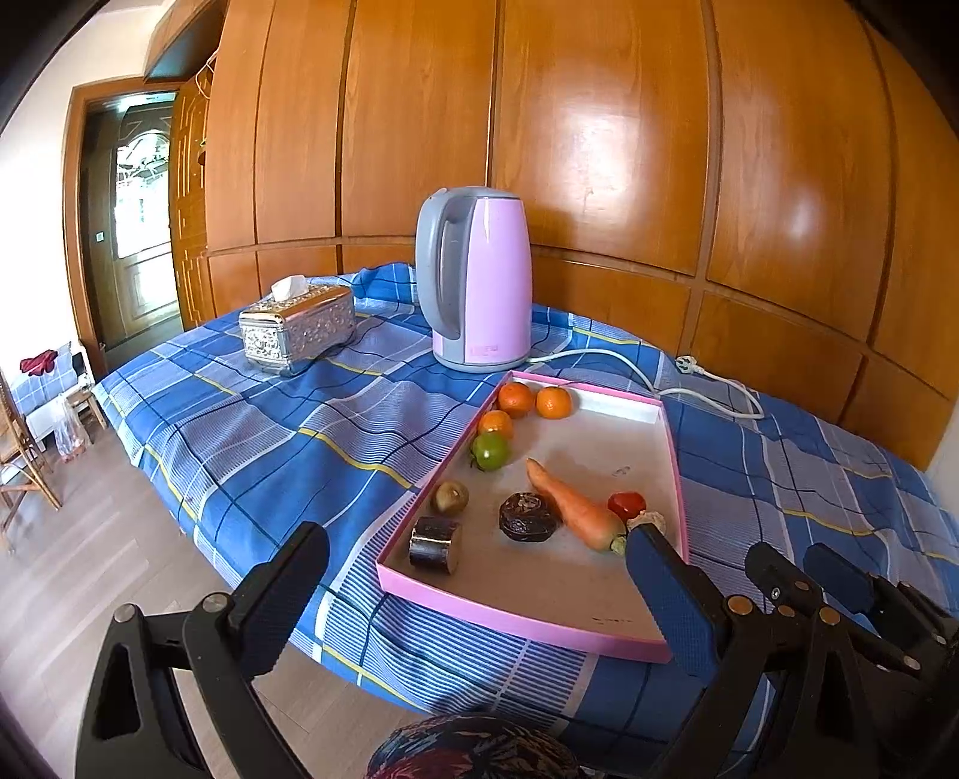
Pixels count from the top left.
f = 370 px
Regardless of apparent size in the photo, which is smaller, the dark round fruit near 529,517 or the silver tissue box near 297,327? the dark round fruit
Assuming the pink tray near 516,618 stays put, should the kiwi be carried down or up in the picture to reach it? down
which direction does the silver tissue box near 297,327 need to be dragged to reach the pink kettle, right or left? right
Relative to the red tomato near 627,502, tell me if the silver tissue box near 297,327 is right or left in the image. left
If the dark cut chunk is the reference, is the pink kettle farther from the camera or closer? farther
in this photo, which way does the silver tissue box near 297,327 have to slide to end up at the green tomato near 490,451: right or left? right
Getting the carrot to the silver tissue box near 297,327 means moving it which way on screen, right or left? left
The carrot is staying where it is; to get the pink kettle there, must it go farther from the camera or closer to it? closer
